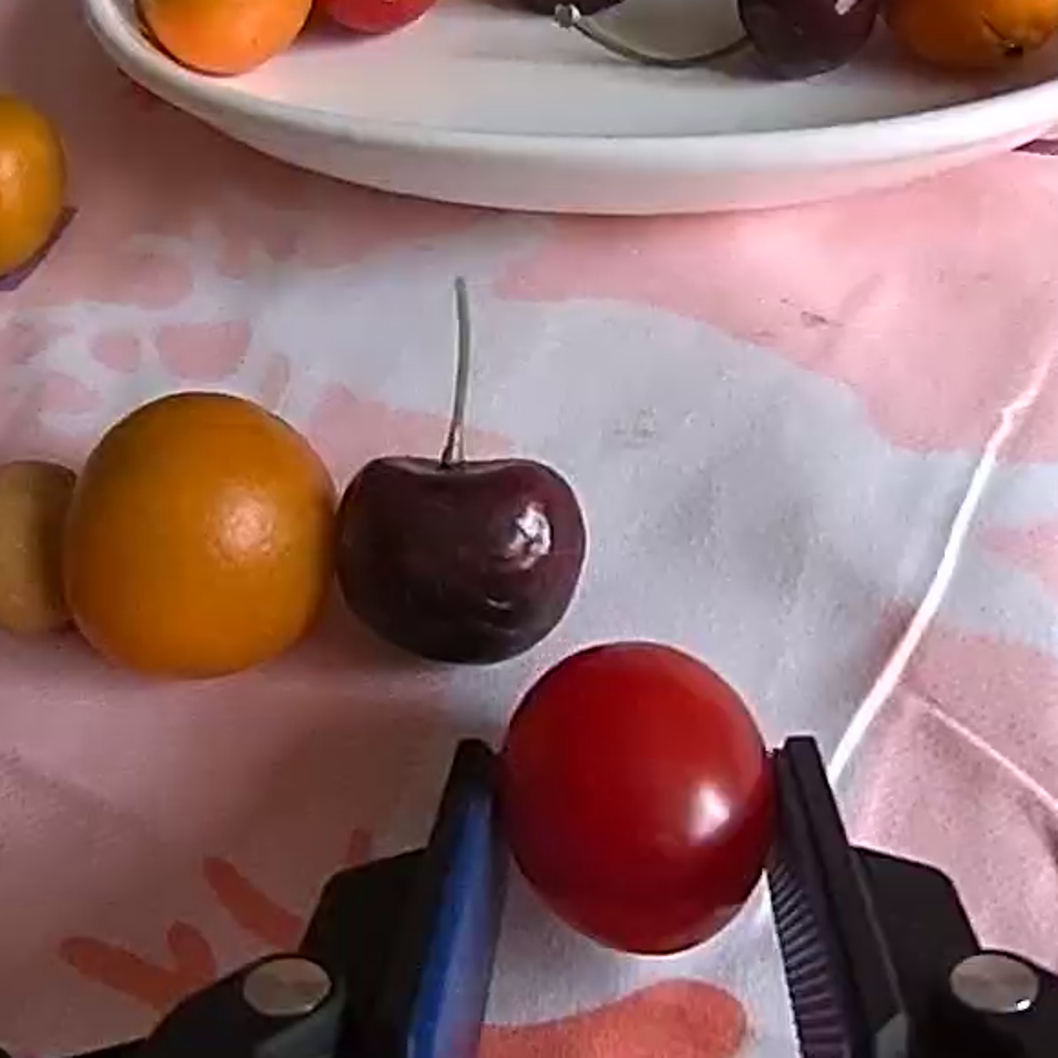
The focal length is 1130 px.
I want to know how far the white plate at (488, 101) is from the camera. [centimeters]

About 20.9 cm.

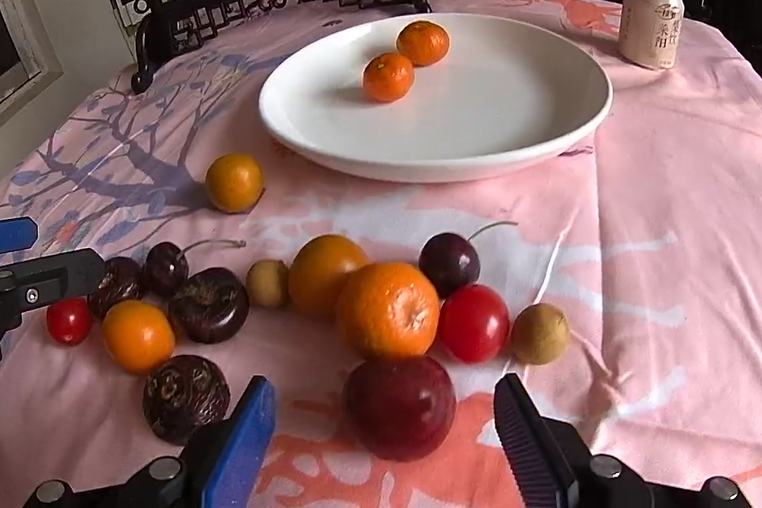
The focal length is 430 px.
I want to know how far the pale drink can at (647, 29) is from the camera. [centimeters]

About 30.7 cm.

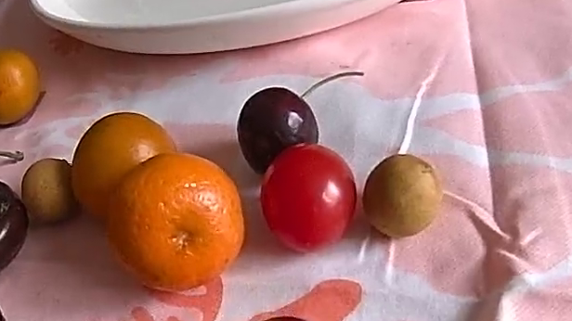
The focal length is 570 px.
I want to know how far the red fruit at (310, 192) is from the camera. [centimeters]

About 16.2 cm.

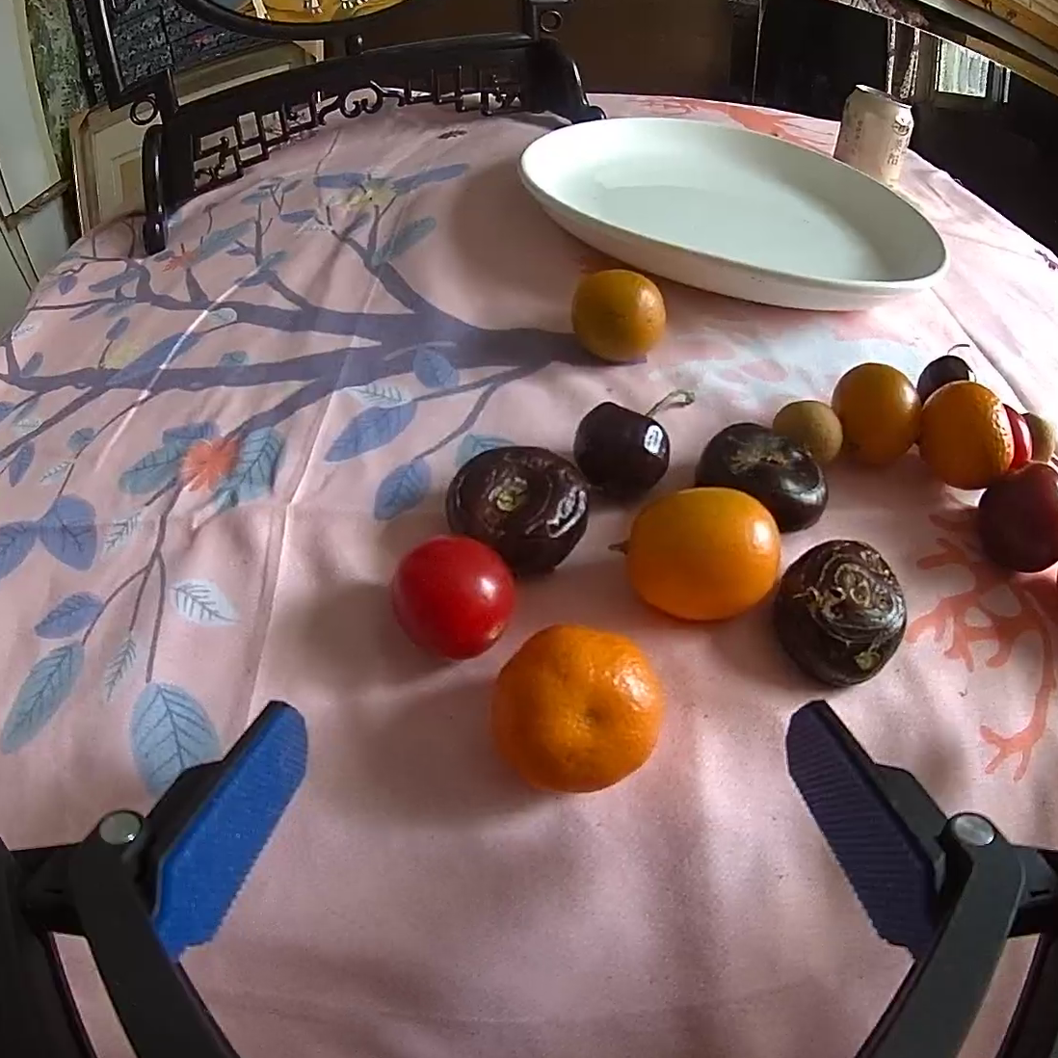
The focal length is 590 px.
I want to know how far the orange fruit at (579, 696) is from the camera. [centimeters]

About 11.7 cm.

